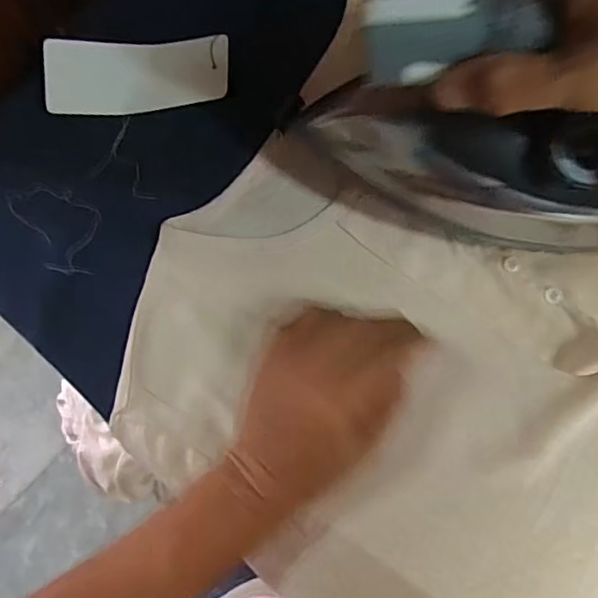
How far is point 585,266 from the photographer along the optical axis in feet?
1.17

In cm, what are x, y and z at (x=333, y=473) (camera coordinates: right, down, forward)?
(1.7, 8.8, 29.0)

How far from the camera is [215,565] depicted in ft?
0.94

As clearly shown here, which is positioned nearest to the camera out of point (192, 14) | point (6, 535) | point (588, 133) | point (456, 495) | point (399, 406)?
point (588, 133)

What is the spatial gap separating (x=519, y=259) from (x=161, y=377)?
0.761ft

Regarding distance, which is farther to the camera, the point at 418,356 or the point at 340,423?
the point at 418,356

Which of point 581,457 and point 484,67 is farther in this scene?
point 581,457

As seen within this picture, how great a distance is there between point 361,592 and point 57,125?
346 mm

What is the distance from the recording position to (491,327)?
0.35 meters

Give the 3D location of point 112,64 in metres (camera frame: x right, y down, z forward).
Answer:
(-0.121, -0.153, 0.369)

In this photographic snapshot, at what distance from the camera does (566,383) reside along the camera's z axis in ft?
1.14

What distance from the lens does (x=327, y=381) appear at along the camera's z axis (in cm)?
27.4

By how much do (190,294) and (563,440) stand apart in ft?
0.79

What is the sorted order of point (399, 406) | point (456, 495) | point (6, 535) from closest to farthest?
point (399, 406) < point (456, 495) < point (6, 535)

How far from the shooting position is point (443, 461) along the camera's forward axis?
34.5 cm

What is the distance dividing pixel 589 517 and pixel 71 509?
3.568 feet

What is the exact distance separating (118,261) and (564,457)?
0.30 m

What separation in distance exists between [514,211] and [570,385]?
0.404 ft

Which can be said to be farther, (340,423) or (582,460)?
(582,460)

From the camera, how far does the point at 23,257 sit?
35.9cm

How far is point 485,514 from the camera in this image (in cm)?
34.2

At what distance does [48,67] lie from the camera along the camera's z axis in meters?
0.36

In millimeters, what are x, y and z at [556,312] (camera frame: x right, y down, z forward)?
(157, 8, 352)
